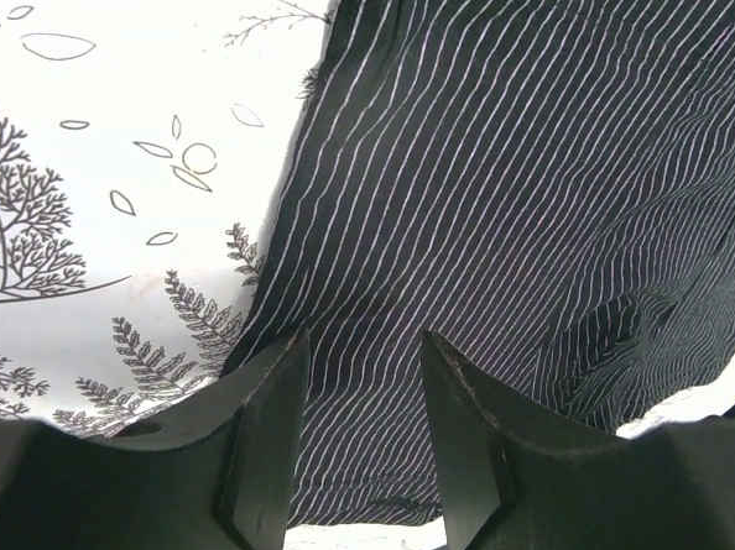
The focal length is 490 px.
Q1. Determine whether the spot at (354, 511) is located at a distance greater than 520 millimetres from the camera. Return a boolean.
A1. false

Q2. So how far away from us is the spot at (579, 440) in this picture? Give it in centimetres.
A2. roughly 6.6 centimetres

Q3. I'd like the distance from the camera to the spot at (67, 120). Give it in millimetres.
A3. roughly 93 millimetres

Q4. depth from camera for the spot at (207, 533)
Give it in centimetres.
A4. roughly 6.2 centimetres

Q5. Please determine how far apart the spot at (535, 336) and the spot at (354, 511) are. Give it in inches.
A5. roughly 4.5 inches

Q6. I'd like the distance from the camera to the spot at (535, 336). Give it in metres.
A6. roughly 0.203 metres

